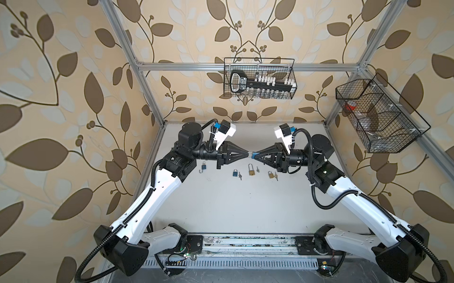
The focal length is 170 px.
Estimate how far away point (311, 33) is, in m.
0.827
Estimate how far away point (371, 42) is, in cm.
83.8
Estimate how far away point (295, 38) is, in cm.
84.0
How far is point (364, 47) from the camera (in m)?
0.868
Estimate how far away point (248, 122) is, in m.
1.266
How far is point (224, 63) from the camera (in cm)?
90.2
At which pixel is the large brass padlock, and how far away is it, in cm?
(251, 172), 97.8 cm
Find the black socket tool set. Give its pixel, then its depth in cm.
(261, 85), 84.7 cm
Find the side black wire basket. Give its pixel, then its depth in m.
(373, 109), 0.818 m
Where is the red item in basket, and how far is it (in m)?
(351, 105), 0.893 m
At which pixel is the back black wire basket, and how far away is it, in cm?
(255, 78), 83.3 cm
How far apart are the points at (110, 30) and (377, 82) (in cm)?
125.5
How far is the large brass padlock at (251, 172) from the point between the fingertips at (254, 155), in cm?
41.6
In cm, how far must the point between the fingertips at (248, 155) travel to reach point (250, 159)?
1.6
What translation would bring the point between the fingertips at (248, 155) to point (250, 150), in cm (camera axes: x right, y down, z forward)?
0.7, -1.6, 0.4
